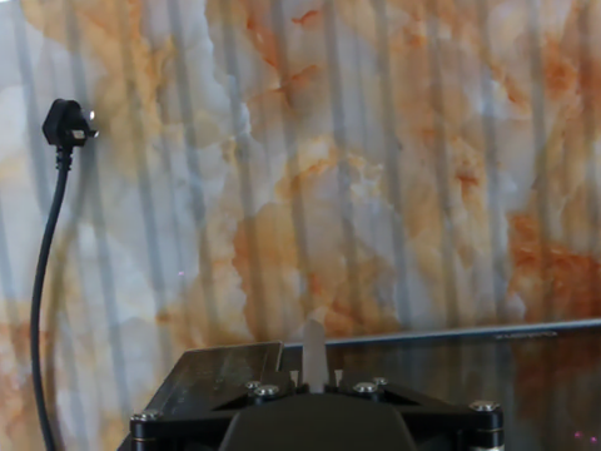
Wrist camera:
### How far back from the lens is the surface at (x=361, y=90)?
45.3 cm

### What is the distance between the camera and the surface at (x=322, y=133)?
45.7 cm

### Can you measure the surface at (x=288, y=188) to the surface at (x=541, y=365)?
25.6 cm

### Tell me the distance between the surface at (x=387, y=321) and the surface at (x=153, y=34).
29.8 cm

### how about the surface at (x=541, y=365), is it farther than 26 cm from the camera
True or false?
true

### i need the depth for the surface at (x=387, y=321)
47.1 cm

